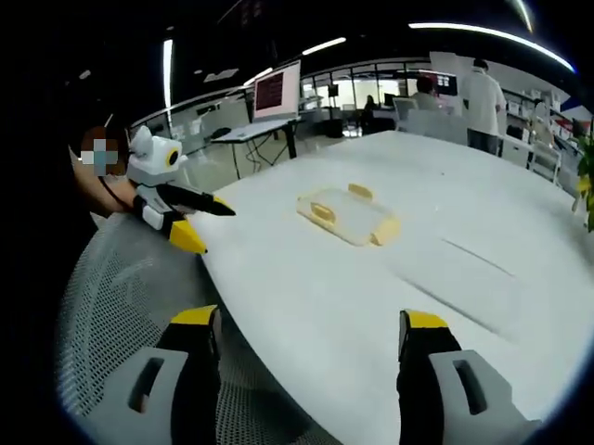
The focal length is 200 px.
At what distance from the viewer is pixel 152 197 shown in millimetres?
201

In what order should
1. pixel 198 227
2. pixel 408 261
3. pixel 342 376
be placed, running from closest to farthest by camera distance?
pixel 342 376
pixel 408 261
pixel 198 227

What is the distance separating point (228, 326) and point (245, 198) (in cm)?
34.9

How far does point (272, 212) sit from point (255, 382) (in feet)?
1.038

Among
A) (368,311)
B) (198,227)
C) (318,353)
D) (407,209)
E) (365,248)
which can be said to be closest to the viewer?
(318,353)

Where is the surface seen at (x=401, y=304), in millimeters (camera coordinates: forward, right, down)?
(190, 110, 89)

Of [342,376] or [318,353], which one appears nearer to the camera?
[342,376]

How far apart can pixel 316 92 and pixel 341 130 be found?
1.422m

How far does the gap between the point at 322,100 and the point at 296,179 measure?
17.072ft

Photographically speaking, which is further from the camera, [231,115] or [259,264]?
[231,115]

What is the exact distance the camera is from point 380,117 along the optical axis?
391.4 cm

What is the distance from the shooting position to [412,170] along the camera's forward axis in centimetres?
49.4

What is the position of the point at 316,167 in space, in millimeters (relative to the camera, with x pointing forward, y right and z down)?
(599, 38, -183)

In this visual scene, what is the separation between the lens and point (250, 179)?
611mm

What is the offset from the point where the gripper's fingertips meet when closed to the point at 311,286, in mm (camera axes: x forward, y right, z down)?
(109, -2, 20)

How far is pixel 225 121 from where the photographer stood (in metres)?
4.225

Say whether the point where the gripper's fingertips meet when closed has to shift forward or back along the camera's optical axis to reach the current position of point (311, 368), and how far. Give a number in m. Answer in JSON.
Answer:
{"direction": "forward", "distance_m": 0.024}

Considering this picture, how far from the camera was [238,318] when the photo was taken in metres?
0.209

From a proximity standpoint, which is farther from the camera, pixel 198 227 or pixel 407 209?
pixel 198 227

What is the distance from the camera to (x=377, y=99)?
4.167 metres

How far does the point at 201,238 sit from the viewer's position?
0.365 metres

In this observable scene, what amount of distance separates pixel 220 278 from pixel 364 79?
5.891m

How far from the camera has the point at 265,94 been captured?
2.445 feet

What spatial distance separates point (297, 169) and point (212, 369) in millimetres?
601

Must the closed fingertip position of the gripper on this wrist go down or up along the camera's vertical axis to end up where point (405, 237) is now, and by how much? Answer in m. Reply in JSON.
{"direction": "up", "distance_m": 0.036}

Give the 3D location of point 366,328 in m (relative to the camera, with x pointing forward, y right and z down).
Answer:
(0.177, 0.064, 0.107)

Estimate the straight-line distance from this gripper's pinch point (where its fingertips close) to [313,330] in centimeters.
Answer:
8.1
